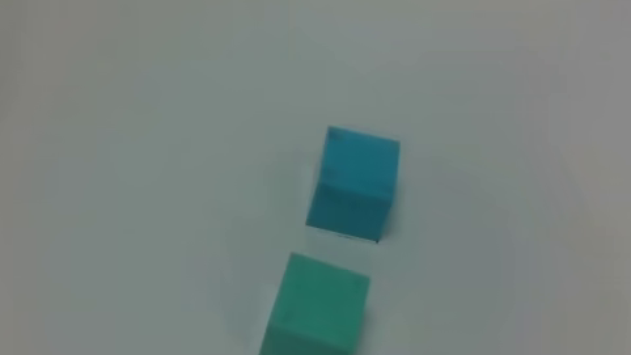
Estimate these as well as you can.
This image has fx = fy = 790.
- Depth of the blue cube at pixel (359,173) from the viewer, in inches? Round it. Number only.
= 16
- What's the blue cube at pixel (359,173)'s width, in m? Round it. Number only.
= 0.04
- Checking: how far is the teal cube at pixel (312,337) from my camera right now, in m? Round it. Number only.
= 0.35
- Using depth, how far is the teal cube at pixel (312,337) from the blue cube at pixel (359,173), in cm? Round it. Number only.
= 10
